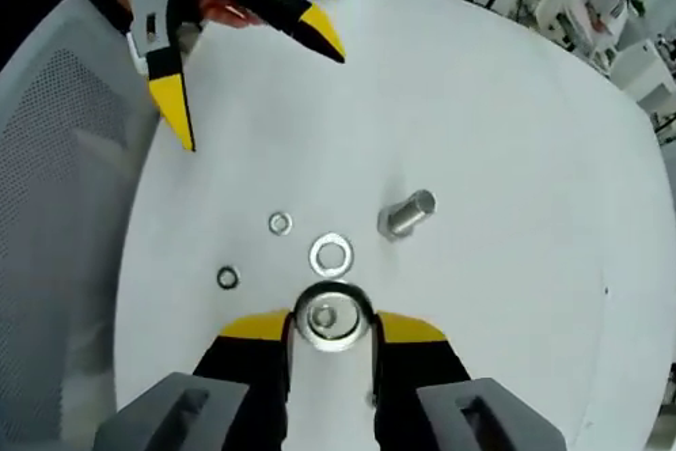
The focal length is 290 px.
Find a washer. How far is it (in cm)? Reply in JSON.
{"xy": [329, 239], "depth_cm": 23.2}
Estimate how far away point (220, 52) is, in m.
0.29
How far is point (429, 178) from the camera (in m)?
0.26
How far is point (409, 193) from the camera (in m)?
0.25
